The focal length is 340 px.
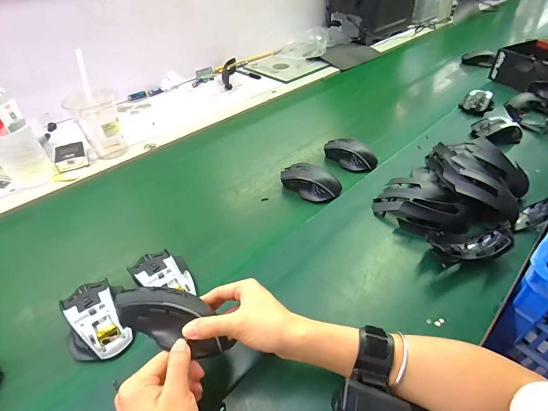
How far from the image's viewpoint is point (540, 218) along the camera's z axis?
19.78 inches

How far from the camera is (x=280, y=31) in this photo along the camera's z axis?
45.29 inches

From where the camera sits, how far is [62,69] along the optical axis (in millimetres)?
838

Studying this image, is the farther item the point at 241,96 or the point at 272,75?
the point at 272,75

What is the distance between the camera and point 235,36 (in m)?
1.09

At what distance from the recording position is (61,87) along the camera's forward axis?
849 millimetres

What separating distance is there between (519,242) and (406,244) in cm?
18.6

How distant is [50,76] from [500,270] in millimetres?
1002

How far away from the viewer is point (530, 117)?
793 millimetres

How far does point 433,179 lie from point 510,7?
1.72 m

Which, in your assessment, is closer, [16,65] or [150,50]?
[16,65]

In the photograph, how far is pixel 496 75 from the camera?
3.104ft

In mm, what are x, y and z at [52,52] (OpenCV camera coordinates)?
(-501, -348, 814)

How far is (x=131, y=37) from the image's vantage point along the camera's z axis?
895 millimetres

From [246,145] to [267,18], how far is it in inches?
22.54

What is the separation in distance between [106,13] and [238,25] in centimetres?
38.9

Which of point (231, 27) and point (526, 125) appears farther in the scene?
point (231, 27)

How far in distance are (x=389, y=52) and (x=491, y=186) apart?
91.2 centimetres

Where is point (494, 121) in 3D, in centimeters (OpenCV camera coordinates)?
(50.4, -19.1, 72.2)

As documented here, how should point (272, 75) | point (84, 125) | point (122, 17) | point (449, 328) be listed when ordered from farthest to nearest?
point (272, 75) → point (122, 17) → point (84, 125) → point (449, 328)

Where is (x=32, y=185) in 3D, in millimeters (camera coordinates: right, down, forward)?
(-447, -37, 671)

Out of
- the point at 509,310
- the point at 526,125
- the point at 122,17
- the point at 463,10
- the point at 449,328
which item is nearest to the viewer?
the point at 449,328

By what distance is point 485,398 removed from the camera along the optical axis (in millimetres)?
315
